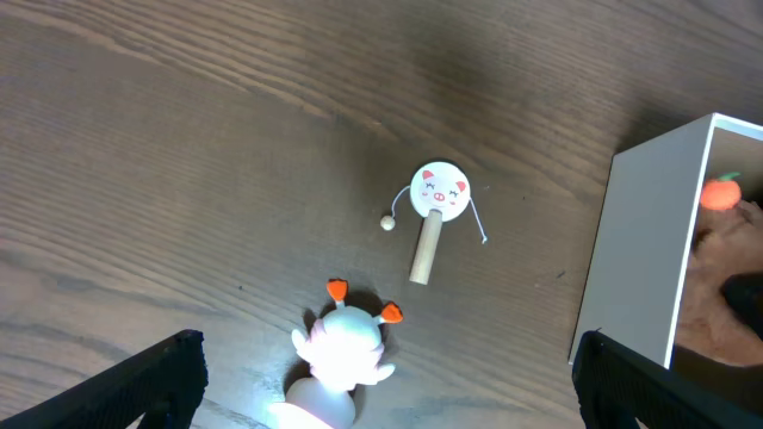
**Question:** Is the brown plush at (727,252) further left than the gripper is?
**Answer:** no

**Question:** From the wrist camera, does the pink-white toy at (342,346) show up left or right of the gripper?
**Answer:** left

**Question:** How far into the scene is the brown plush, counting from the camera? Use mm. Roughly is fine. Say it as you would aloud.
**Answer:** two hundred fifty-seven millimetres

**Question:** Would the hand remain short of the pink-white toy at (342,346) following a 90 millimetres forward move along its axis?
**Answer:** yes

